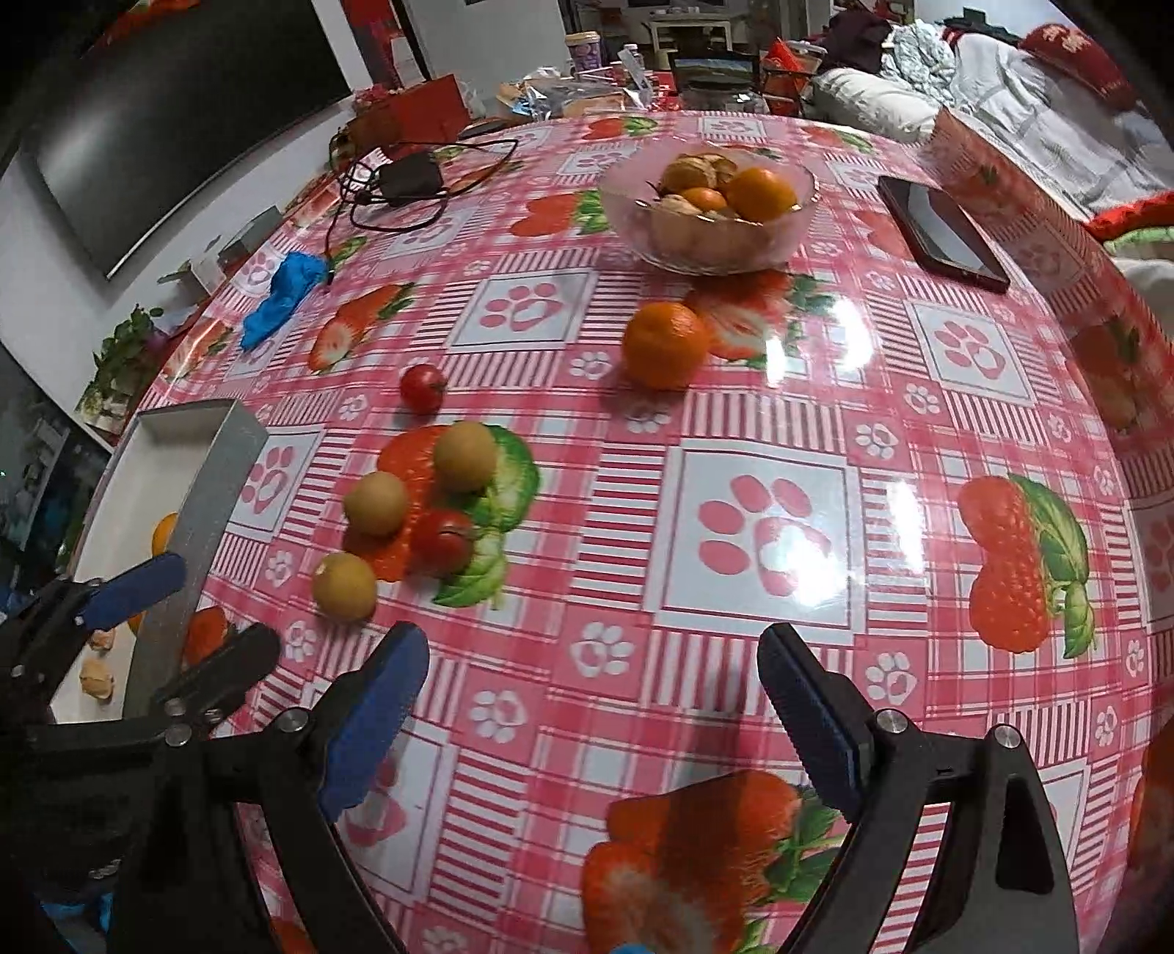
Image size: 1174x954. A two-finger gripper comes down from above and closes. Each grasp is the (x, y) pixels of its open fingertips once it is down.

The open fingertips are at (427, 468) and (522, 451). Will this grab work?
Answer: Yes

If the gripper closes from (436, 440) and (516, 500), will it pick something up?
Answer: Yes

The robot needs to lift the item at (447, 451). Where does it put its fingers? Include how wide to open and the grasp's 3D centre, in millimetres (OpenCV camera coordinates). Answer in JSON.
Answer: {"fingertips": [[427, 488], [519, 444]], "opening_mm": 41, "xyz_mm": [-47, -14, 175]}

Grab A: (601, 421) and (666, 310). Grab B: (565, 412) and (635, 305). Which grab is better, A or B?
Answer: A

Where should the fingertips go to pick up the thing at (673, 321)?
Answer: [[585, 368], [749, 374]]

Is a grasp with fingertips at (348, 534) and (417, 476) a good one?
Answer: Yes

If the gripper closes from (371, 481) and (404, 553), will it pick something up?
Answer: Yes

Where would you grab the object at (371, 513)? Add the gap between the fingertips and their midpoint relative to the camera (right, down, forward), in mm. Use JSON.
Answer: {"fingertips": [[374, 459], [403, 582]], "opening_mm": 65, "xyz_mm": [-84, 5, 172]}

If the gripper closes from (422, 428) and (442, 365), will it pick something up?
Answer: Yes

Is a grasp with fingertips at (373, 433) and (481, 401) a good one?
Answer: No

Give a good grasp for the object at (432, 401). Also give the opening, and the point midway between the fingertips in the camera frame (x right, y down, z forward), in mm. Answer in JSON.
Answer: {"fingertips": [[380, 409], [483, 384]], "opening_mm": 57, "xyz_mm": [-77, -50, 201]}

